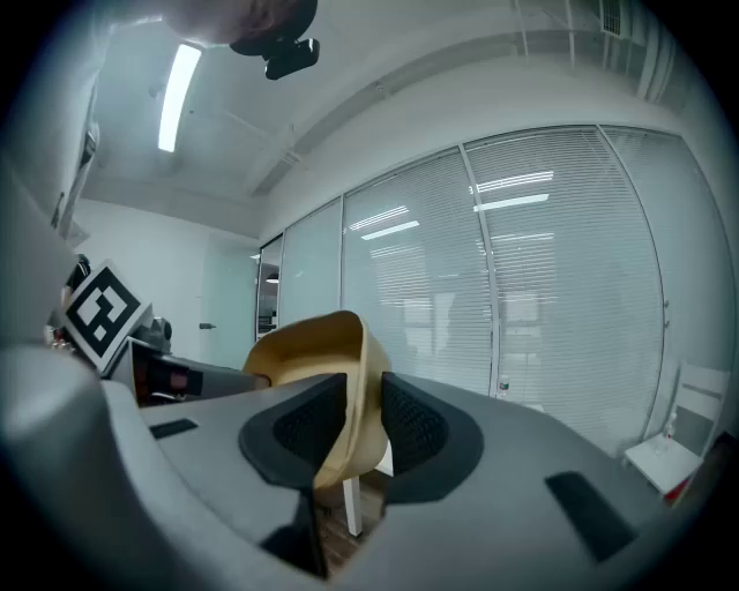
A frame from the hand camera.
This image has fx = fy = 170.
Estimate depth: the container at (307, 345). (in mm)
158 mm.
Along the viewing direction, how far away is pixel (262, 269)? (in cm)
268.0 cm.
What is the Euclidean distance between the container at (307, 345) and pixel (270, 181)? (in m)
3.505 m.
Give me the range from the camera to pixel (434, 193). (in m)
1.027 m.
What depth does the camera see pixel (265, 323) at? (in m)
2.661 m.
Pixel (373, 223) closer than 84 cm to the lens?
No.
